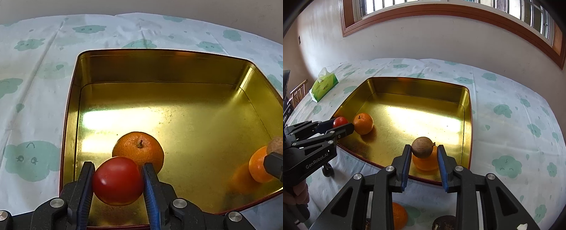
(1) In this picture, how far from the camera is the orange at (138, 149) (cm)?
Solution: 14
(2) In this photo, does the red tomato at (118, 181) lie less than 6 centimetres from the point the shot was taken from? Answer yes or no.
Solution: No
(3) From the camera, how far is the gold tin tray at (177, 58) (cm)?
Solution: 22
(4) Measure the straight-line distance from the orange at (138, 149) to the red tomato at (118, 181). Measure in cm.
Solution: 4
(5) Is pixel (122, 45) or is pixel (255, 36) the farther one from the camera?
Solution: pixel (255, 36)
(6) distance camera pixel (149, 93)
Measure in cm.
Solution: 23
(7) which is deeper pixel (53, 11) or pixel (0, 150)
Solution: pixel (53, 11)
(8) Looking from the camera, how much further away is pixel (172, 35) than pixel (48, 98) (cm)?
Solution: 15
